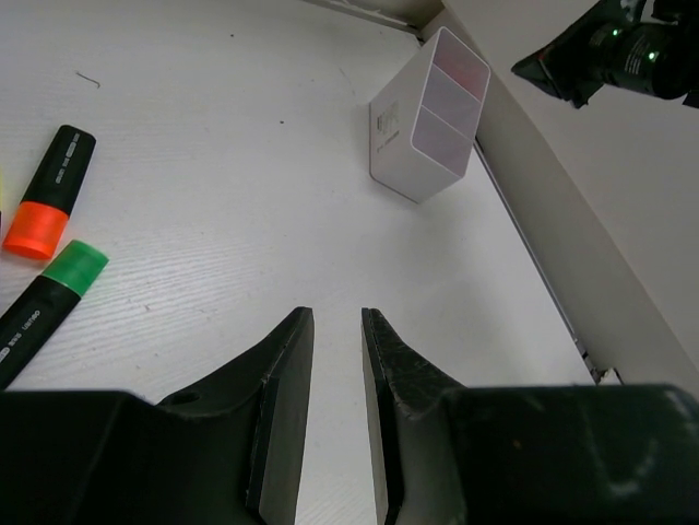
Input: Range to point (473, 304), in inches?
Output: ~22.2 inches
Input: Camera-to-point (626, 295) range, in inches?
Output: ~27.8 inches
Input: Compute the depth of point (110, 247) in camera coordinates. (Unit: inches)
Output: ~11.9 inches
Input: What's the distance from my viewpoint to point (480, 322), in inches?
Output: ~22.0 inches
